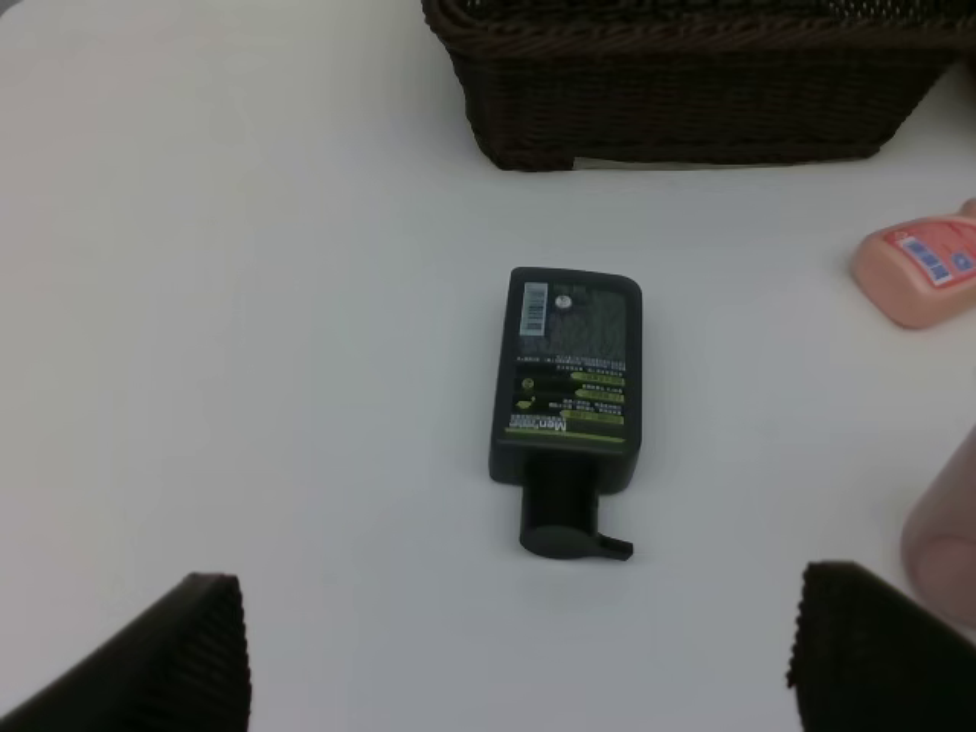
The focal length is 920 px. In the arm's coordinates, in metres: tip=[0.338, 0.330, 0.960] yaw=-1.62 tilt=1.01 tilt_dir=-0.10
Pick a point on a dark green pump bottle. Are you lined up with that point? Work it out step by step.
Dark green pump bottle: at (568, 374)
Going straight down, the gripper lands: below the picture
Offset right in the picture ≈ 0.046 m
Offset up in the picture ≈ 0.183 m
Picture right, in the arm's axes = (cos(yaw), sin(yaw)) = (cos(-1.62), sin(-1.62)) = (-0.049, -0.999)
Picture up, in the arm's axes = (-sin(yaw), cos(yaw)) = (0.999, -0.049)
Move = offset right · picture right + offset up · picture up = 0.046 · (-0.049, -0.999) + 0.183 · (0.999, -0.049) = (0.181, -0.055) m
New position = tip + move = (0.338, 0.330) + (0.181, -0.055) = (0.519, 0.275) m
Length of the move = √(0.181² + (-0.055)²) = 0.189 m
Lined up (within 0.02 m)? 0.189 ≥ 0.02, so no
